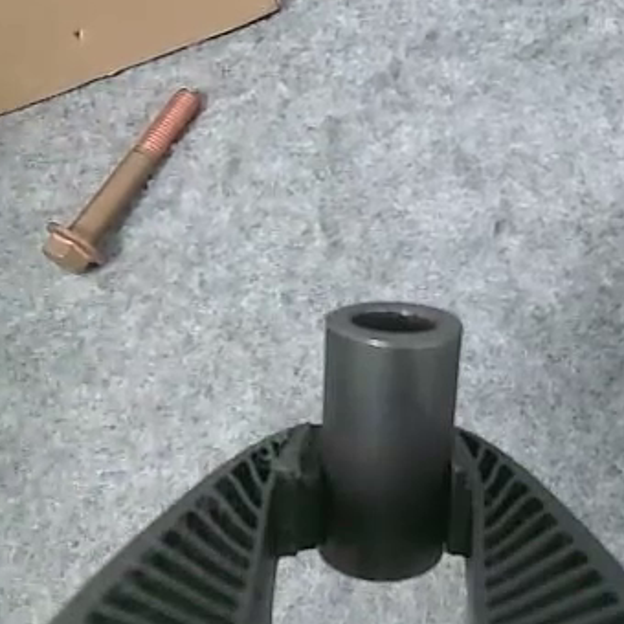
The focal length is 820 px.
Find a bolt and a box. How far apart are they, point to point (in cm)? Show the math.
Bolt: at (70, 248), depth: about 26.6 cm
Box: at (30, 2), depth: about 26.8 cm
Difference in the image plane: about 8.1 cm
Depth difference = 26.8 - 26.6 = 0.2 cm
Distance = sqrt(difference in the image plane^2 + depth difference^2) = sqrt(8.1^2 + 0.2^2) = 8.1 cm
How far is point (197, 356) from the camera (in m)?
0.26
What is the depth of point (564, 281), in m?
0.26
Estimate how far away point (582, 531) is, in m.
0.10
